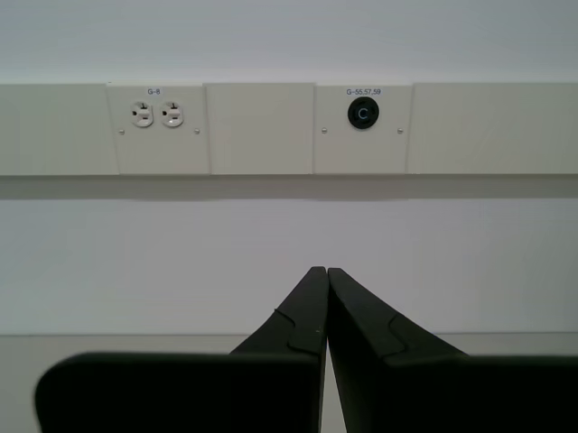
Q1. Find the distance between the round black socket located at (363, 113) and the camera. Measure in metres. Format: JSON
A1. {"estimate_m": 0.484}

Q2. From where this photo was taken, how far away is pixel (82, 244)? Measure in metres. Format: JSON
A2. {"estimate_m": 0.576}

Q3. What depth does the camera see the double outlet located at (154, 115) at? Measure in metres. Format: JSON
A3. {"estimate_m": 0.478}

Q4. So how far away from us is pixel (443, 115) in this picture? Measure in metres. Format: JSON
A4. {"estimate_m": 0.489}

